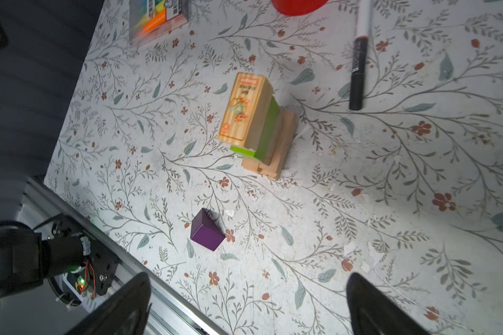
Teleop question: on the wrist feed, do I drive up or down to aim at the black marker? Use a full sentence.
Aiming the end effector at the black marker requires, in the camera image, a move up.
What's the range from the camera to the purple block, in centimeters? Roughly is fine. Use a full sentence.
The camera sees the purple block at a depth of 28 cm.
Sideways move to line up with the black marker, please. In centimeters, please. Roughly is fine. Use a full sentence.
The off-center distance of the black marker from the gripper centerline is 14 cm to the right.
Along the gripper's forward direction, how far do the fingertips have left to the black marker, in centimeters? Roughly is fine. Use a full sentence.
Projected onto the approach axis, the distance from the fingertips to the black marker comes to 23 cm.
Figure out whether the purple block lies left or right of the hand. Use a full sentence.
With respect to the fingers, the purple block is located on the left.
